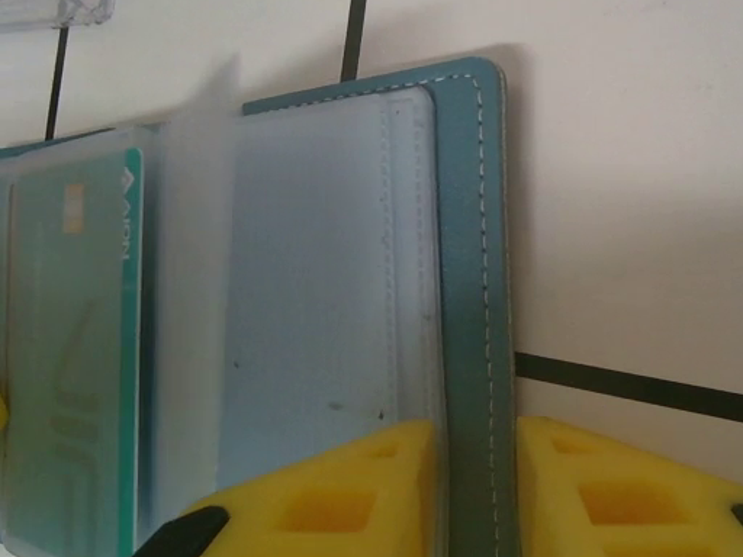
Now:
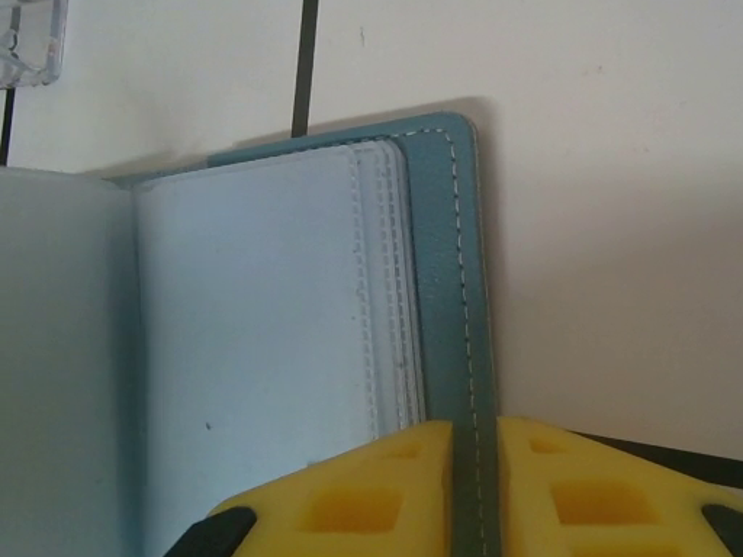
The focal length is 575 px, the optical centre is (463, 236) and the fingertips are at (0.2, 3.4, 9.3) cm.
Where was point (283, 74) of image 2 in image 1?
[336, 17]
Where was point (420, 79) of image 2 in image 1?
[467, 22]
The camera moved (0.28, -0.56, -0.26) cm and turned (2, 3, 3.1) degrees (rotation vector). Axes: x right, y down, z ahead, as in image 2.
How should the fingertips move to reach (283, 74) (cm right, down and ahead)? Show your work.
Same point in image 1: (336, 17)
Lens distortion: small
With the camera's turn undone = (336, 17) rotated by (-2, -3, -3.1) degrees = (295, 45)
Shift in y = 45 - 74 = -29 px
Pixels from centre = 45 - 236 = -191 px
Depth = (focal length · move down - pixels from centre · move ahead) / shift = (575 · (-0.56) - (-191) · (-0.26)) / (-29) = (-322 - 49.66) / (-29) = -371.66 / (-29) = 12.8 cm
Right of the camera = (x - centre x) · depth / focal length = (283 - 463) · 12.8 / 575 = -4.0 cm
Down from the camera = (y - centre y) · depth / focal length = (74 - 236) · 12.8 / 575 = -3.6 cm
From the fingertips = (right, down, depth) - fingertips = (-4.0, -3.6, 12.8) - (0.2, 3.4, 9.3) = (-4.2, -7.0, 3.5) cm
Between the fingers? no
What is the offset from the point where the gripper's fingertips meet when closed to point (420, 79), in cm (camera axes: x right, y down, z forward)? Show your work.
Same point in image 1: (467, 22)
Lens distortion: small
With the camera's turn undone = (467, 22) rotated by (-2, -3, -3.1) degrees = (426, 45)
Shift in y = 45 - 79 = -34 px
Pixels from centre = 45 - 236 = -191 px
Depth = (focal length · move down - pixels from centre · move ahead) / shift = (575 · (-0.56) - (-191) · (-0.26)) / (-34) = (-322 - 49.66) / (-34) = -371.66 / (-34) = 10.9 cm
Right of the camera = (x - centre x) · depth / focal length = (420 - 463) · 10.9 / 575 = -0.8 cm
Down from the camera = (y - centre y) · depth / focal length = (79 - 236) · 10.9 / 575 = -3.0 cm
From the fingertips = (right, down, depth) - fingertips = (-0.8, -3.0, 10.9) - (0.2, 3.4, 9.3) = (-1.0, -6.4, 1.6) cm
Between the fingers? no
